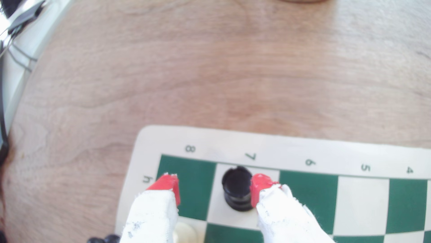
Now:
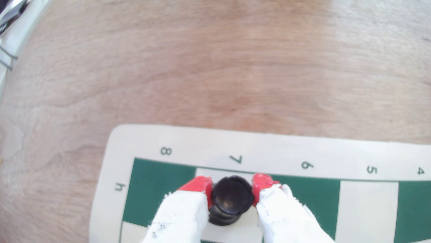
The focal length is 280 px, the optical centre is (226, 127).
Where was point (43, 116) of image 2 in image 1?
[69, 116]
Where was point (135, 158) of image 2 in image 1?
[162, 155]
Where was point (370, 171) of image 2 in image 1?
[364, 168]
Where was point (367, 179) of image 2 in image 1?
[361, 176]
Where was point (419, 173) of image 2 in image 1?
[408, 172]
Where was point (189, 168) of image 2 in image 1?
[211, 163]
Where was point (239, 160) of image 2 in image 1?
[253, 157]
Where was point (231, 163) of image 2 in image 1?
[247, 159]
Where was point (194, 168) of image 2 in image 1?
[215, 163]
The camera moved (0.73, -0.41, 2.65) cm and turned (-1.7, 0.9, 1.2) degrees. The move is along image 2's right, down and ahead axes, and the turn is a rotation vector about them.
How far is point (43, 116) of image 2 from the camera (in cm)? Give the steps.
In image 1: (69, 116)
Lens distortion: too large to triangulate
Estimated depth ≈ 17.3 cm
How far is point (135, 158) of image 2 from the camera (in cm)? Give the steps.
In image 1: (162, 155)
Lens distortion: too large to triangulate
Estimated depth ≈ 14.9 cm
